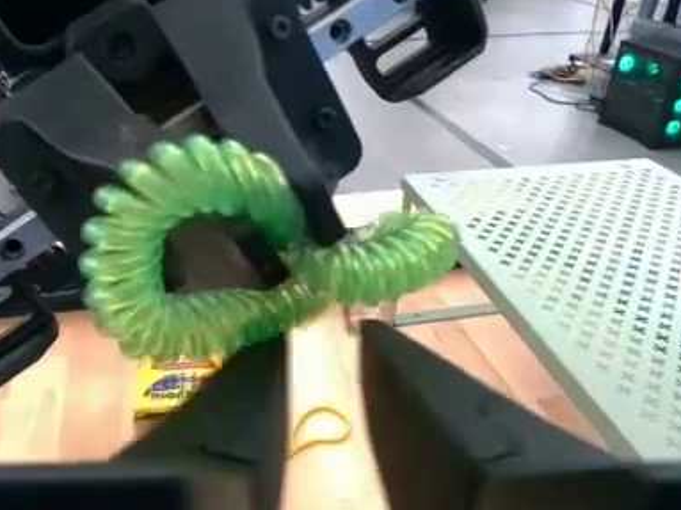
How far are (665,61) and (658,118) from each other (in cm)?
28.8

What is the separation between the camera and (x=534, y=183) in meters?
0.49

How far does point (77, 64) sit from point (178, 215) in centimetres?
6.0

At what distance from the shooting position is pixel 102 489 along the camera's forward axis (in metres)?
0.03

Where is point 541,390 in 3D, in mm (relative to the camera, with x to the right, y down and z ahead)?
(165, 112, 502)

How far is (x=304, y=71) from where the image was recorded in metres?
0.14

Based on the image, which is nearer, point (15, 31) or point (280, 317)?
point (280, 317)

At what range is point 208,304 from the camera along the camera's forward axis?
9.0 cm

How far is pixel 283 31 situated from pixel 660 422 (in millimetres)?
245

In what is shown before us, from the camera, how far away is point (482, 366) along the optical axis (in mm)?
522

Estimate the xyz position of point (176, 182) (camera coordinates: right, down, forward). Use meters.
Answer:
(-0.023, -0.010, 0.079)

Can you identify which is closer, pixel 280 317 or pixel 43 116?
pixel 280 317

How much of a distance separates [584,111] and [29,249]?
13.163ft

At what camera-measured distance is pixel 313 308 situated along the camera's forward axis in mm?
91

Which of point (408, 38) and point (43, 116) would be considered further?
point (408, 38)

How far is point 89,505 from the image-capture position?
0.03 m

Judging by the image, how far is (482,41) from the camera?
17.7 centimetres
